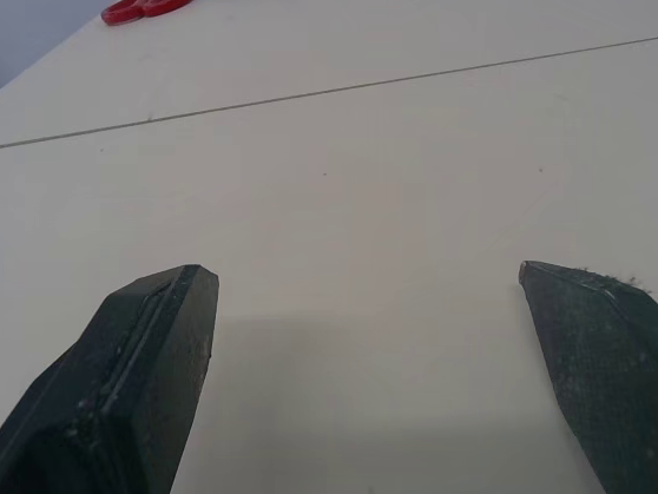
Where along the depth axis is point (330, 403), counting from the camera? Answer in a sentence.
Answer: I'd estimate 103 mm.
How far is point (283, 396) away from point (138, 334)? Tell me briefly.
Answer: Looks like 48 mm.
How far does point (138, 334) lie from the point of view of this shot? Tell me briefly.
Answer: Roughly 65 mm from the viewpoint.
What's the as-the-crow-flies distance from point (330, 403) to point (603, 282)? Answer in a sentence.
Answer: My estimate is 59 mm.
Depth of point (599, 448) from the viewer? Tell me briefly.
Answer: Maybe 72 mm.
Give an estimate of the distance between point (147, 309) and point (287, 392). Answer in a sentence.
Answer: The distance is about 47 mm.
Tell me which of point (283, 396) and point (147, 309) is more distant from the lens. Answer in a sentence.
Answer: I'd go with point (283, 396).
